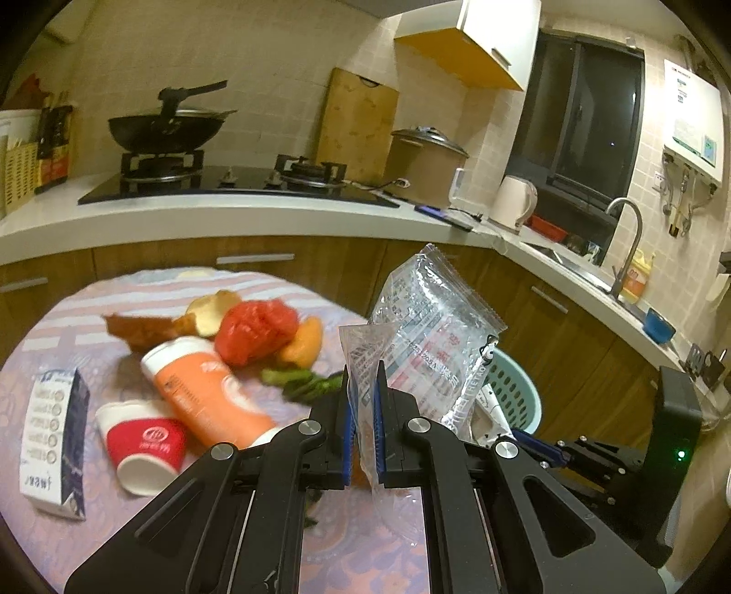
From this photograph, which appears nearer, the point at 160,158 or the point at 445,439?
the point at 445,439

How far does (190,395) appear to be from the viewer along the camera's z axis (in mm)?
163

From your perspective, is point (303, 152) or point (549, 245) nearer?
point (303, 152)

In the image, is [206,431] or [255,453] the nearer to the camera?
[255,453]

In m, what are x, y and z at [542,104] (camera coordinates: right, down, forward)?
(1.036, -1.161, 1.087)

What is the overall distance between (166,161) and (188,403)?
0.619 m

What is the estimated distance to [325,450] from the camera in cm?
7.0

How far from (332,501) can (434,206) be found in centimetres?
84.5

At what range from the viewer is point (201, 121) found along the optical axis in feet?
1.368

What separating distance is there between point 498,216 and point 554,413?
816mm

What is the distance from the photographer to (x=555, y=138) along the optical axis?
3.504 ft

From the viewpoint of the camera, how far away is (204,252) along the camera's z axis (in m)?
0.401

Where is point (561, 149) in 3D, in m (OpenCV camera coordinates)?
(1.011, -0.790, 1.020)

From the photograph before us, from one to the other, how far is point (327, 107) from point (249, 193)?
63.1 centimetres

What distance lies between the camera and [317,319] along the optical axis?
1.073 ft

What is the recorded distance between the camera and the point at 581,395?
62.6cm

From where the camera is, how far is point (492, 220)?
3.615 ft

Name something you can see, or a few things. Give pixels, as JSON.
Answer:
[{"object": "clear plastic wrapper", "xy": [425, 334]}, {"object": "counter", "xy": [45, 237]}]
